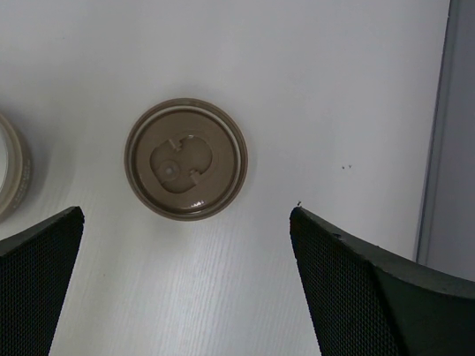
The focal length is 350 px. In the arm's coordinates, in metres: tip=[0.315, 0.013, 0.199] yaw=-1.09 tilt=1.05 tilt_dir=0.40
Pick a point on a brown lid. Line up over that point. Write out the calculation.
Brown lid: pixel (185, 159)
Where the gripper would land: (161, 221)
Offset right in the image ~ 0.022 m
Offset up in the image ~ 0.059 m
Image right, in the arm's axes = (cos(yaw), sin(yaw)) = (cos(-1.09), sin(-1.09)) = (0.462, -0.887)
Image up, in the arm's axes = (-sin(yaw), cos(yaw)) = (0.887, 0.462)
Move = offset right * image right + offset up * image up = 0.022 * (0.462, -0.887) + 0.059 * (0.887, 0.462) = (0.062, 0.008) m
Goal = tip + move = (0.315, 0.013) + (0.062, 0.008) = (0.377, 0.021) m
Distance to move = sqrt(0.062**2 + 0.008**2) = 0.063 m
Already lined up (within 0.02 m)? 0.063 >= 0.02, so no
